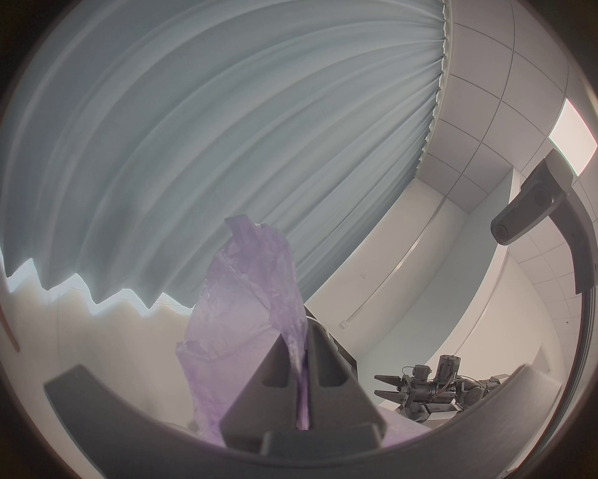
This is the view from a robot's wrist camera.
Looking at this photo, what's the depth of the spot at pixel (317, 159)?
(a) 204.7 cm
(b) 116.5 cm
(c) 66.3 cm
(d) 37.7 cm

c

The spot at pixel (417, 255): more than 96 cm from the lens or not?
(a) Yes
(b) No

a

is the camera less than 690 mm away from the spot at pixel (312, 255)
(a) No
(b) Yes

a

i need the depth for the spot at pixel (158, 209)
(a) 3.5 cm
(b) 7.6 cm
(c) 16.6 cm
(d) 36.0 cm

d

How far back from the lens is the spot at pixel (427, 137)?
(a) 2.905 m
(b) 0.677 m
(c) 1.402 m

c

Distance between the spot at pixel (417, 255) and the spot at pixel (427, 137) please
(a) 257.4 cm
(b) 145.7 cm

b

